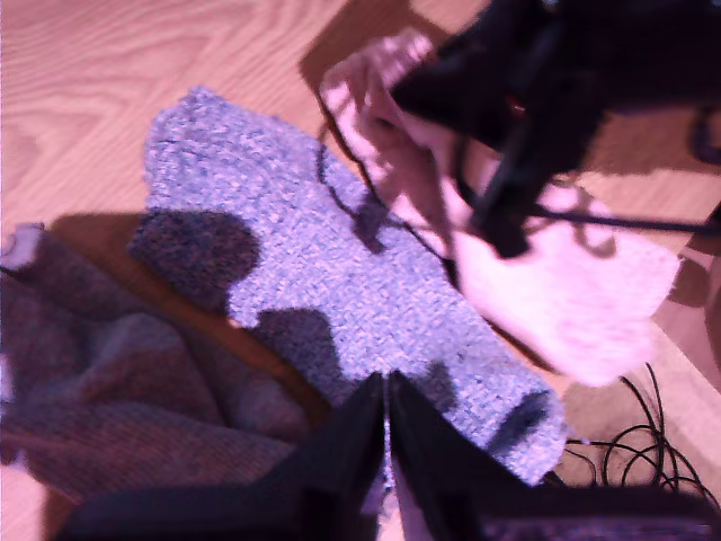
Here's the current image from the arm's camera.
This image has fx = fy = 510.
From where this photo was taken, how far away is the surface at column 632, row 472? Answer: 117.3cm
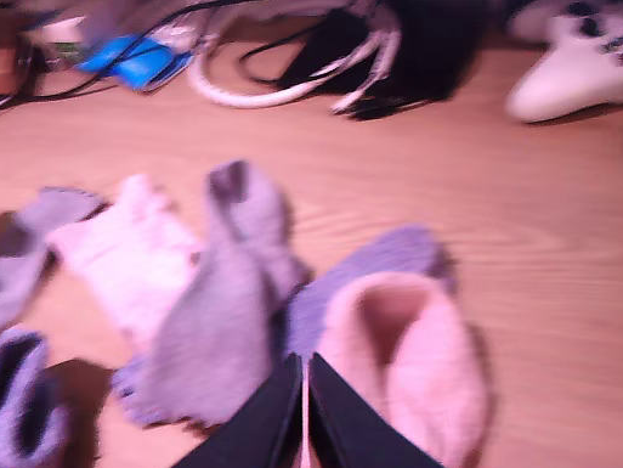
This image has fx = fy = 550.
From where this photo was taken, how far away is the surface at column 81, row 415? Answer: 34.8cm
